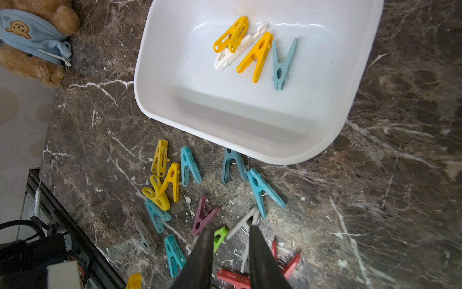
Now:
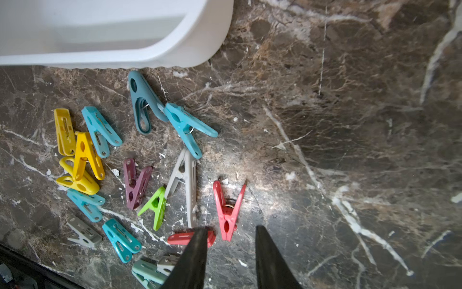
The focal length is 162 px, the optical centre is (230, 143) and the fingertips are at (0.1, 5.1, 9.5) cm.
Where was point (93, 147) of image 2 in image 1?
[180, 176]
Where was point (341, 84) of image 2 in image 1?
[404, 206]
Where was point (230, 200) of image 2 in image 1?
[281, 262]
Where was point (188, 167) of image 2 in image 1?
[254, 223]
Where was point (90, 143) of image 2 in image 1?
[177, 172]
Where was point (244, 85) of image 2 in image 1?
[317, 176]
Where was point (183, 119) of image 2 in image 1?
[261, 185]
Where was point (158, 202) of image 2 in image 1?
[219, 239]
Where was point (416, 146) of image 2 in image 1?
out of view
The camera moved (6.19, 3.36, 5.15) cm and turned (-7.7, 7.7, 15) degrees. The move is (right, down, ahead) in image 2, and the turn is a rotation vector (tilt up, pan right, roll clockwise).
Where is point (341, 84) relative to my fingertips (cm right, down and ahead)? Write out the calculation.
Match in image 1: (404, 206)
Lens distortion: small, but non-square pixels can throw off triangulation
Estimated depth ≈ 12.2 cm
Right of the camera ≈ 8.4 cm
Down from the camera ≈ -4.2 cm
From the fingertips = (right, down, depth) − fingertips = (8.4, -4.2, 12.2) − (0.1, 5.1, 9.5) = (8.3, -9.3, 2.7) cm
Between the fingers? no
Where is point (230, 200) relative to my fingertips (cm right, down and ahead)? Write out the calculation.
Match in image 1: (281, 262)
Lens distortion: small
Corrected for the turn = (281, 262) rotated by (7.7, -7.7, -15) degrees = (278, 215)
Disparity in x = 278 − 230 = 48 px
Pixels from centre = 278 − 230 = 48 px
Depth = (focal length × move right − pixels from centre × move ahead) / disparity = (162 × 6.19 − 48 × 5.15) / 48 = (1002.78 − 247.2) / 48 = 755.58 / 48 = 15.7 cm
Right of the camera ≈ 0.1 cm
Down from the camera ≈ 5.2 cm
From the fingertips = (right, down, depth) − fingertips = (0.1, 5.2, 15.7) − (0.1, 5.1, 9.5) = (0.0, 0.1, 6.2) cm
Between the fingers? no
